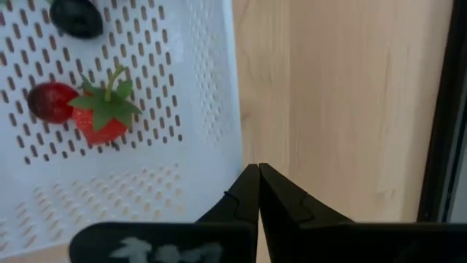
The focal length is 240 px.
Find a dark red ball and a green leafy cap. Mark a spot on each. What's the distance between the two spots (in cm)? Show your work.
Dark red ball: pixel (49, 102), depth ≈ 13.8 cm
Green leafy cap: pixel (102, 116), depth ≈ 15.0 cm
Gap in the image plane ≈ 2.6 cm
Depth gap = 15.0 − 13.8 = 1.2 cm
Straight-line distance = √(gap in the image plane² + depth gap²) = √(2.6² + 1.2²) = 2.9 cm
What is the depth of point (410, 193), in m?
0.249
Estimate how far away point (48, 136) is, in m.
0.151
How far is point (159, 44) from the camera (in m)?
0.155
